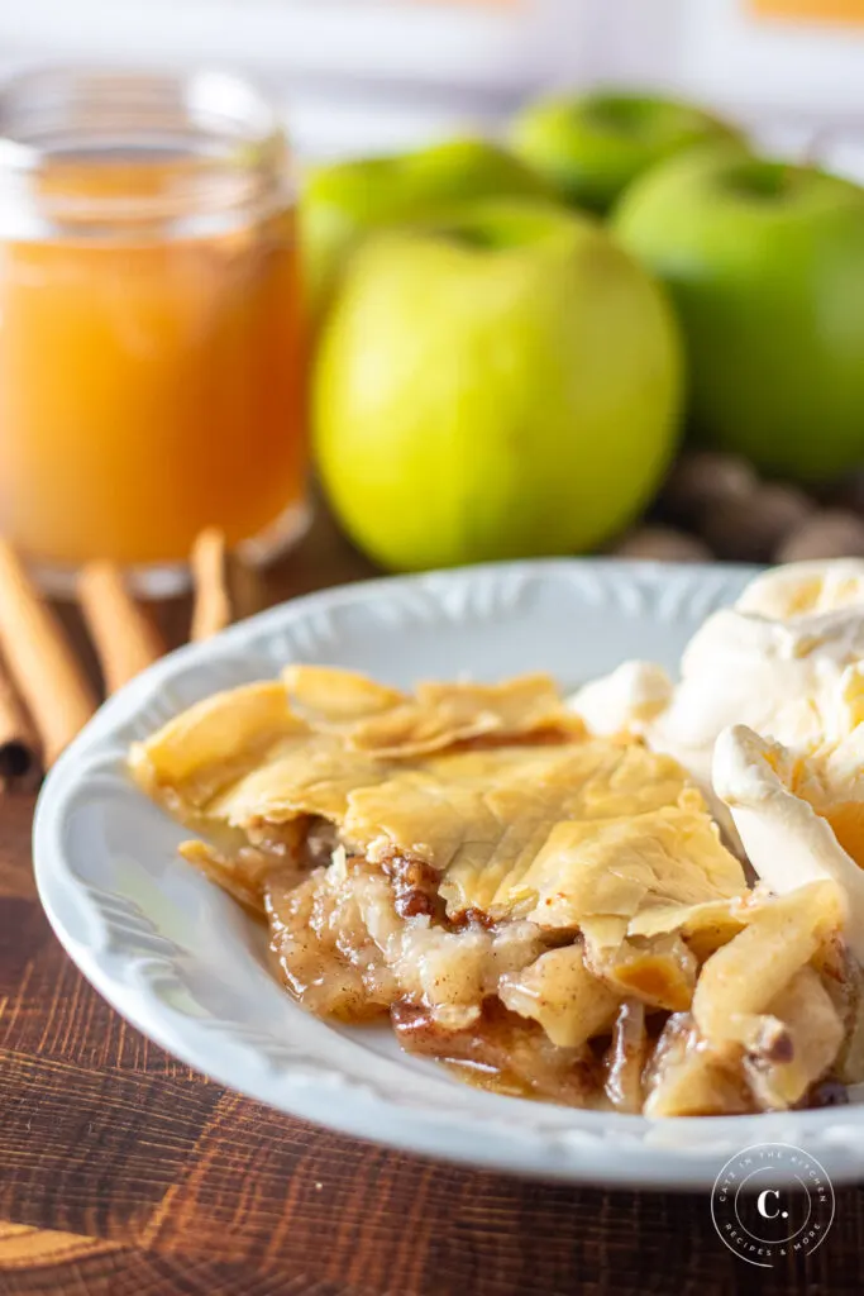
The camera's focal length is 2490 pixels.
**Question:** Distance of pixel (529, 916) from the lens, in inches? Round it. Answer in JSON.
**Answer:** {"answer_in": 15}

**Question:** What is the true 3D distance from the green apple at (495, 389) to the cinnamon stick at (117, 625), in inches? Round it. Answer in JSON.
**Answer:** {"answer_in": 3}

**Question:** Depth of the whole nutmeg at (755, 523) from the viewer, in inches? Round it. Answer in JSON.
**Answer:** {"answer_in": 21}

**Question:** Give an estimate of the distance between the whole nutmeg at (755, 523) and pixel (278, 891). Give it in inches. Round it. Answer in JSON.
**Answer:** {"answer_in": 7}

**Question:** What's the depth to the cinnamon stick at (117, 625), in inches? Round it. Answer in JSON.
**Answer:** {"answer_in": 19}

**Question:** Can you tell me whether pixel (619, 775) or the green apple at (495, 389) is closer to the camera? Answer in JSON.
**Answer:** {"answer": "pixel (619, 775)"}

